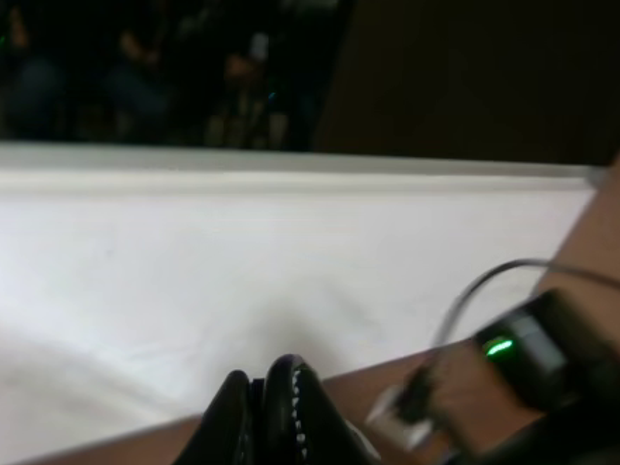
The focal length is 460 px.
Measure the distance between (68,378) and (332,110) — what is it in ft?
1.38

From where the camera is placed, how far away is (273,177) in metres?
0.50

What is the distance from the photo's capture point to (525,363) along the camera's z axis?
30.0 cm

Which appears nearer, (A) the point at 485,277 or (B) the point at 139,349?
(B) the point at 139,349

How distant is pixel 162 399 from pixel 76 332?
0.595 ft

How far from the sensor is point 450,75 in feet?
2.00

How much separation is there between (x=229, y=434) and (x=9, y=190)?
360 millimetres

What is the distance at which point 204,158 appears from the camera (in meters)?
0.46

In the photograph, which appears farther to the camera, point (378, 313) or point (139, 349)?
point (378, 313)

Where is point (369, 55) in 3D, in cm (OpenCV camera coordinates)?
(6.6, -20.1, 52.5)

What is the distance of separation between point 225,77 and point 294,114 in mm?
96

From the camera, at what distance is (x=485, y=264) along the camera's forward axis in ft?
2.76

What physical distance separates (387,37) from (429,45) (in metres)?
0.07

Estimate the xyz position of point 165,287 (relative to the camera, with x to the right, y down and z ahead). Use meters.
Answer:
(-0.154, 0.058, 0.473)

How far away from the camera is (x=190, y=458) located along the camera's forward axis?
5.9 centimetres

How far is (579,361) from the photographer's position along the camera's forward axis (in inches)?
11.25

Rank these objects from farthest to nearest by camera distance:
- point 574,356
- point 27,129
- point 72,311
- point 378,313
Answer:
point 378,313, point 72,311, point 27,129, point 574,356

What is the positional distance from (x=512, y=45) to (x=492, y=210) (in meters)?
0.24

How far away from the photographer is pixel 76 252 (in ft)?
1.30

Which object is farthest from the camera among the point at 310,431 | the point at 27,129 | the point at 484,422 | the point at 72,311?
the point at 484,422

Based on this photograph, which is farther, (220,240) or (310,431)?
(220,240)

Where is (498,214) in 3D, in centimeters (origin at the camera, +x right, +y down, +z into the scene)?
(30.2, -3.0, 76.4)

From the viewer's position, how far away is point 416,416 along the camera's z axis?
1.130ft
